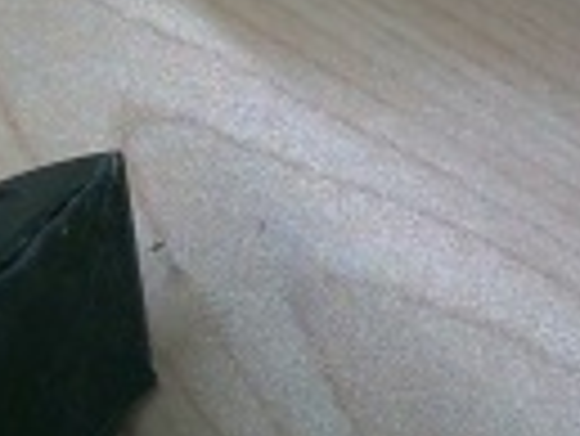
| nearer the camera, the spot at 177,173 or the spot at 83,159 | spot at 83,159 |
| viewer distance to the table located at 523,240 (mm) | 99 |
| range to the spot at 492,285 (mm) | 98 |
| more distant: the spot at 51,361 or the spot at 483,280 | spot at 483,280 |
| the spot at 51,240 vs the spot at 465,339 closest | spot at 51,240 |
